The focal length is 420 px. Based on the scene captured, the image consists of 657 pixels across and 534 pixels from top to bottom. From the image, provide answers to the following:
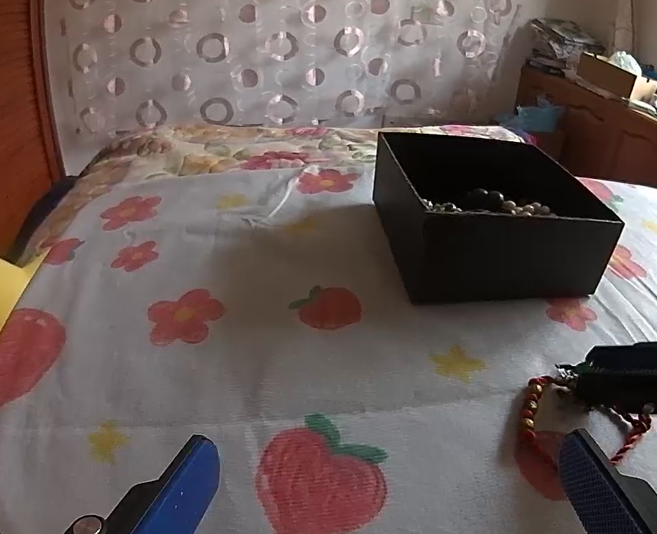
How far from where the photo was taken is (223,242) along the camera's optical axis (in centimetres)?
28.2

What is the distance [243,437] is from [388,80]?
2.116 meters

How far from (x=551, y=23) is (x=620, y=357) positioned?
240.4cm

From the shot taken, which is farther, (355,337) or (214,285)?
(214,285)

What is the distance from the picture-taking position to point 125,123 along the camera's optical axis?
1.883 m

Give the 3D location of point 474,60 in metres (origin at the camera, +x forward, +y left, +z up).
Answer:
(1.928, -0.709, 1.094)

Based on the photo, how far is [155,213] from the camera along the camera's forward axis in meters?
0.322

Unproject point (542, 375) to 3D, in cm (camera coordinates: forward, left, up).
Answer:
(18.4, -10.4, -5.2)

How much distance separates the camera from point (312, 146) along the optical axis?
1249 mm

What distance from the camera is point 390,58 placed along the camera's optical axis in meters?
1.920

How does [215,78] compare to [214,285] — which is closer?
[214,285]

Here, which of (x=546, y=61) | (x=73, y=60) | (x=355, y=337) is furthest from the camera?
(x=546, y=61)

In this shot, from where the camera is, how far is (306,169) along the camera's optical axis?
38.1 cm

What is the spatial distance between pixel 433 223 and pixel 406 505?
0.413 feet

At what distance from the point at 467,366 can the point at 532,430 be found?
4.5cm

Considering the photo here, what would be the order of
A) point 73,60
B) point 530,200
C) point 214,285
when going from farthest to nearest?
point 73,60, point 530,200, point 214,285

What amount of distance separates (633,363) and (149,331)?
24.1 centimetres

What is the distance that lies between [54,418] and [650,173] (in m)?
1.790

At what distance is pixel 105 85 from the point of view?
1747mm

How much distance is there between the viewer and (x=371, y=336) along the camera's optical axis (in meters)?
0.208

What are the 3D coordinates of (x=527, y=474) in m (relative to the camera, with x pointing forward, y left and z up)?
(0.140, -0.078, -0.082)

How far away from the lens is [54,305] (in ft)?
0.754
